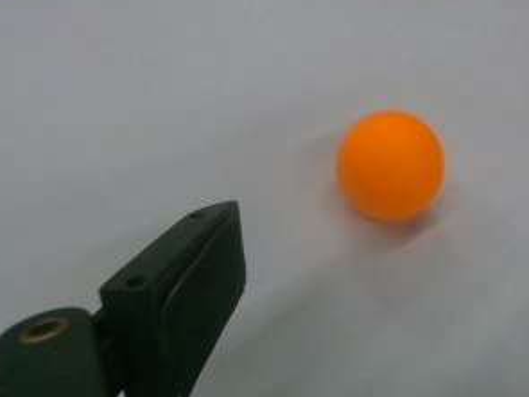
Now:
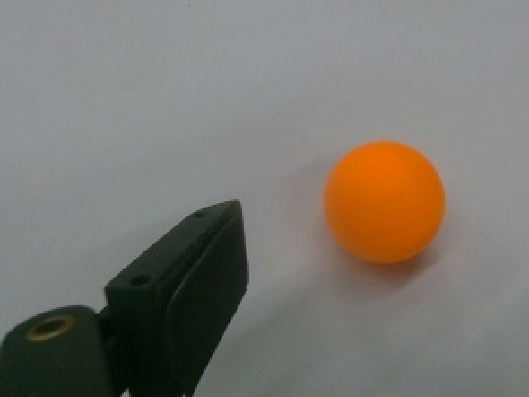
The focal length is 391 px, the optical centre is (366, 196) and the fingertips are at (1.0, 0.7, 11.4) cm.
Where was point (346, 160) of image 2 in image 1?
[357, 128]
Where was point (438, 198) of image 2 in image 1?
[438, 161]
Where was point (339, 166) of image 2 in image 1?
[350, 133]
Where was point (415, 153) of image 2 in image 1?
[419, 122]
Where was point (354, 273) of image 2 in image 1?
[361, 237]
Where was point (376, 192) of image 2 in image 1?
[384, 154]
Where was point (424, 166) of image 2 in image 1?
[427, 133]
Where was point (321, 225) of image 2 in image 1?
[333, 189]
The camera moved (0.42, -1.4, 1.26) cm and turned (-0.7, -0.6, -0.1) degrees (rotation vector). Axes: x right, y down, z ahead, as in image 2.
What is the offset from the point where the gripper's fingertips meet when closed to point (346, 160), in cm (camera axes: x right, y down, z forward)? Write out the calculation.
In image 1: (357, 128)
Lens distortion: small
With the camera's turn undone = (357, 128) rotated by (0.7, 0.6, 0.1) degrees = (361, 123)
Shift in y = 123 - 160 = -37 px
Pixels from centre = 123 - 196 = -73 px
Depth = (focal length · move down - pixels from centre · move ahead) / shift = (391 · (-1.4) - (-73) · 1.26) / (-37) = (-547.4 - (-91.98)) / (-37) = -455.42 / (-37) = 12.3 cm
Right of the camera = (x - centre x) · depth / focal length = (346 - 366) · 12.3 / 391 = -0.6 cm
Down from the camera = (y - centre y) · depth / focal length = (160 - 196) · 12.3 / 391 = -1.1 cm
From the fingertips = (right, down, depth) - fingertips = (-0.6, -1.1, 12.3) - (1.0, 0.7, 11.4) = (-1.6, -1.8, 0.9) cm
Would the fingertips close on that exact spot? maybe
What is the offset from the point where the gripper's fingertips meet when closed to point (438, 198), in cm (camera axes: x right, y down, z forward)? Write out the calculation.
In image 1: (438, 161)
Lens distortion: small
With the camera's turn undone = (438, 161) rotated by (0.7, 0.6, 0.1) degrees = (442, 156)
Shift in y = 156 - 198 = -42 px
Pixels from centre = 156 - 196 = -40 px
Depth = (focal length · move down - pixels from centre · move ahead) / shift = (391 · (-1.4) - (-40) · 1.26) / (-42) = (-547.4 - (-50.4)) / (-42) = -497 / (-42) = 11.8 cm
Right of the camera = (x - centre x) · depth / focal length = (438 - 366) · 11.8 / 391 = 2.2 cm
Down from the camera = (y - centre y) · depth / focal length = (198 - 196) · 11.8 / 391 = 0.1 cm
From the fingertips = (right, down, depth) - fingertips = (2.2, 0.1, 11.8) - (1.0, 0.7, 11.4) = (1.2, -0.6, 0.4) cm
Would the fingertips close on that exact spot? maybe
